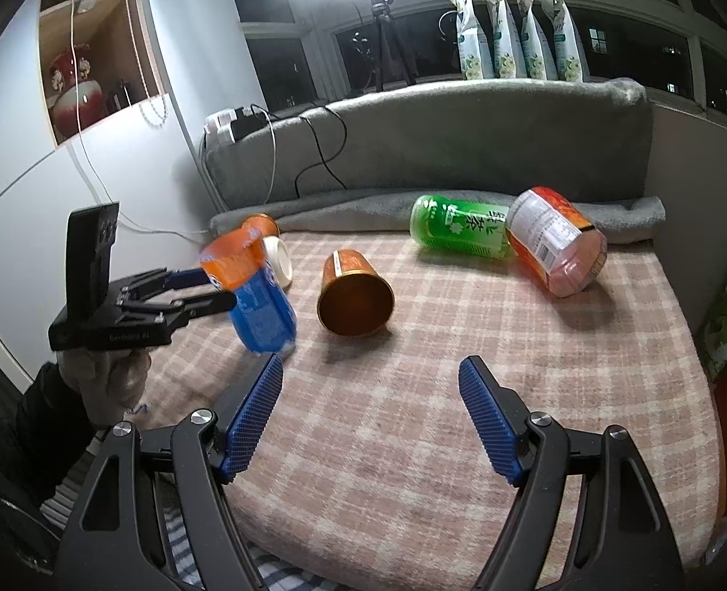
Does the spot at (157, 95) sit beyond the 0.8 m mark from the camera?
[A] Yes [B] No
[B] No
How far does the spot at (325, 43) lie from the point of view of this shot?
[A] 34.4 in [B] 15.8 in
[A] 34.4 in
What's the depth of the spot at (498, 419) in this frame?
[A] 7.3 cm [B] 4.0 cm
[A] 7.3 cm
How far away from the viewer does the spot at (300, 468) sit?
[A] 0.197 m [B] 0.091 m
[A] 0.197 m
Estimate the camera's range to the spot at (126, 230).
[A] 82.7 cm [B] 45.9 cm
[B] 45.9 cm
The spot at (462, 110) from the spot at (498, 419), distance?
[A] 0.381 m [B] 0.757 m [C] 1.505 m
[A] 0.381 m
